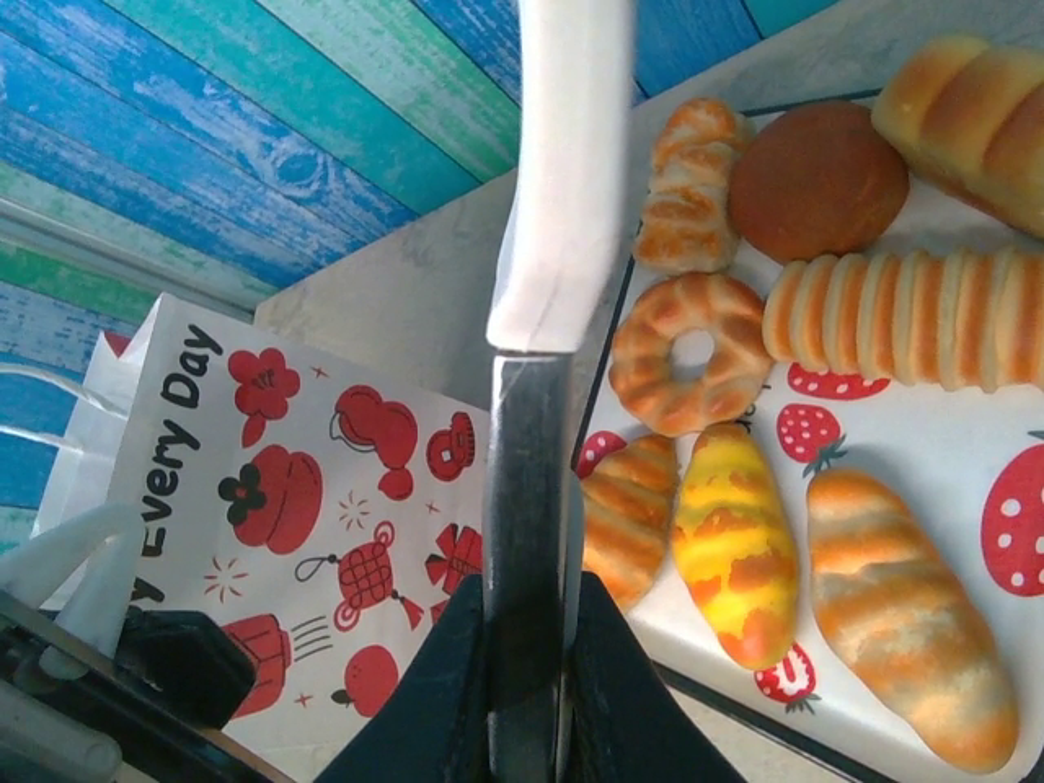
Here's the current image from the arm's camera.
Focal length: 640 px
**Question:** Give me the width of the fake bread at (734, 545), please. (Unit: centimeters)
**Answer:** 6.1 cm

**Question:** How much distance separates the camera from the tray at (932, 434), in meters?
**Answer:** 0.310 m

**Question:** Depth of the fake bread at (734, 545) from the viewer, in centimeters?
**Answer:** 32.1 cm

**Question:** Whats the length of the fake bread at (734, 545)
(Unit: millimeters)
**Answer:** 121 mm

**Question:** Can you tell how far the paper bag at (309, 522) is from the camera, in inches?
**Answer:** 13.4 in

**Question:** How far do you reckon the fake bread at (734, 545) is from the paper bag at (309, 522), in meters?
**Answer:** 0.221 m

